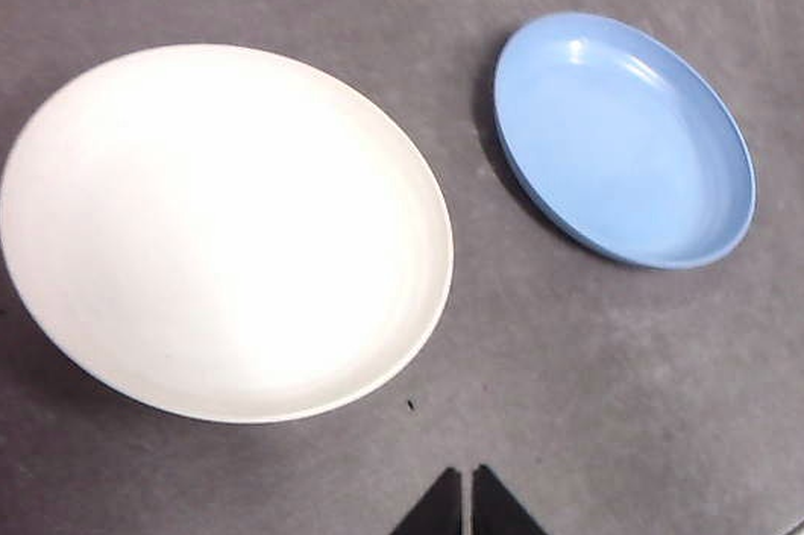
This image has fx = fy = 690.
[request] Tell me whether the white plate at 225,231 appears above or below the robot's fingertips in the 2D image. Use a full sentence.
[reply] In the 2D image, the white plate at 225,231 is above the robot's fingertips.
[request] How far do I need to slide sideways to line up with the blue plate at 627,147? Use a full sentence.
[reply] The side offset from the fingertips to the blue plate at 627,147 works out to 109 mm to the right.
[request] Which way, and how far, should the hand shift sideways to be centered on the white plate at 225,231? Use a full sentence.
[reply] The off-center distance of the white plate at 225,231 from the gripper centerline is 121 mm to the left.
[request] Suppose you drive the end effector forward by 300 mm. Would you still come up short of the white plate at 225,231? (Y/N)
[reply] N
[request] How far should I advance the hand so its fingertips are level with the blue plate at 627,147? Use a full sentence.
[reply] The fingertips would come level with the blue plate at 627,147 after a forward move of 385 mm.
